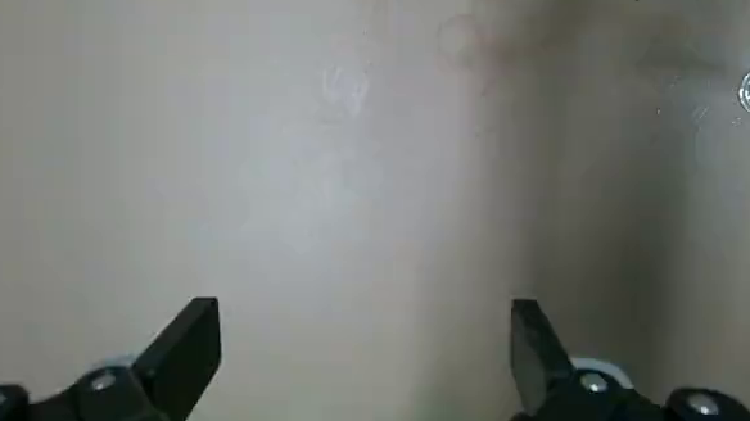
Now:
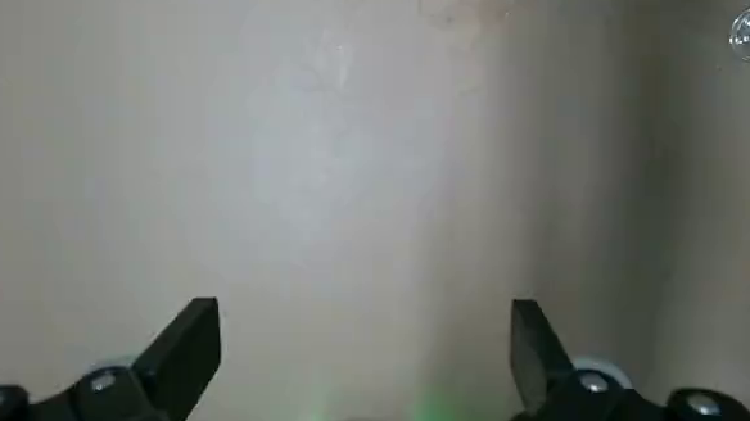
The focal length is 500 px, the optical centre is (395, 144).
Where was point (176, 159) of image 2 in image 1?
[183, 180]
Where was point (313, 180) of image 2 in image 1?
[320, 208]
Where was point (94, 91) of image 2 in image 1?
[106, 107]
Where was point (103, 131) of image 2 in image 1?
[111, 147]
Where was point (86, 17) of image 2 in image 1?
[104, 34]
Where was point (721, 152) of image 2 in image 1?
[724, 204]
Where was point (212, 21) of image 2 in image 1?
[230, 46]
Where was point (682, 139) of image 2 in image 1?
[687, 189]
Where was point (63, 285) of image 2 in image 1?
[57, 300]
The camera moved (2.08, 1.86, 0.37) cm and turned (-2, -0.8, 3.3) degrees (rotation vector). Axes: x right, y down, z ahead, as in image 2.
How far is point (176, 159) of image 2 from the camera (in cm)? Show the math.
Match in image 1: (183, 180)
Lens distortion: small
Corrected for the turn = (183, 180) rotated by (2, 0.8, -3.3) degrees = (194, 174)
Parallax in x = 194 - 176 = 18 px
Pixels from centre = 194 - 395 = -201 px
Depth = (focal length × move right - pixels from centre × move ahead) / parallax = (500 × 2.08 - (-201) × 0.37) / 18 = (1040 - (-74.37)) / 18 = 1114.37 / 18 = 61.9 cm
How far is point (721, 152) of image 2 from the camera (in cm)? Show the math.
Match in image 1: (724, 204)
Lens distortion: small
Corrected for the turn = (724, 204) rotated by (2, 0.8, -3.3) degrees = (736, 168)
Parallax in y = 168 - 152 = 16 px
Pixels from centre = 168 - 144 = 24 px
Depth = (focal length × move down - pixels from centre × move ahead) / parallax = (500 × 1.86 - 24 × 0.37) / 16 = (930 - 8.88) / 16 = 921.12 / 16 = 57.6 cm
